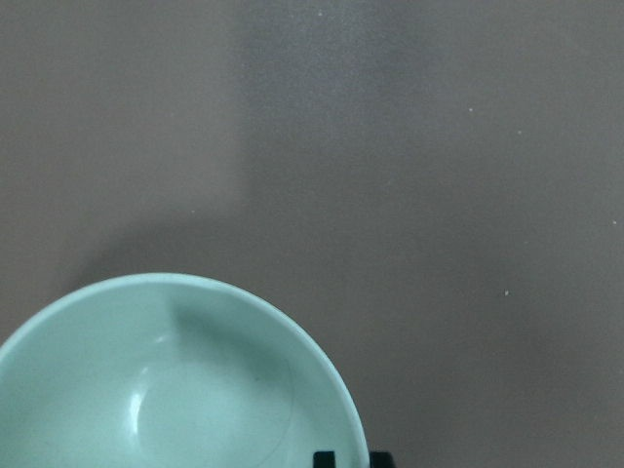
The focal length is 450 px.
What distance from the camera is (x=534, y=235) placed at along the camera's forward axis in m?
0.202

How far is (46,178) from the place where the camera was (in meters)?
0.205

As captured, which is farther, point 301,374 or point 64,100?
point 64,100

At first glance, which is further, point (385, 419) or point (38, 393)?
point (385, 419)

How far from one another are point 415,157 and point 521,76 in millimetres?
62

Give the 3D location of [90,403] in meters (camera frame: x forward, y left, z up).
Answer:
(0.181, 0.090, -0.069)

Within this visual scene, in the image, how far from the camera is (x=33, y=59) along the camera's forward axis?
208 mm

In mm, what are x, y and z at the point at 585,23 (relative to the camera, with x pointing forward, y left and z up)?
(208, -126, 97)

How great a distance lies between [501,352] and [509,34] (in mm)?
145

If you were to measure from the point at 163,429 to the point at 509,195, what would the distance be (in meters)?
0.183

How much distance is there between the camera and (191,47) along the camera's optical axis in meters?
0.208

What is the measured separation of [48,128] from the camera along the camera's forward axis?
20.6cm

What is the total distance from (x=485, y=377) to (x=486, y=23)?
0.161 metres

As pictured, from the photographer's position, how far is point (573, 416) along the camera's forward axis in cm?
19.7

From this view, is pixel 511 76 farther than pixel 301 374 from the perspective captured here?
Yes

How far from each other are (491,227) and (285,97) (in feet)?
0.363

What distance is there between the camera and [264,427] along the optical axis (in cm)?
19.2

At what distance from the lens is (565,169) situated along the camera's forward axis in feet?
0.669

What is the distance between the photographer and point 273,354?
186 mm

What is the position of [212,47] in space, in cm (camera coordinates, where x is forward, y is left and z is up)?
(20.8, 4.7, 8.6)

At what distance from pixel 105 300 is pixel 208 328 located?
0.042 meters
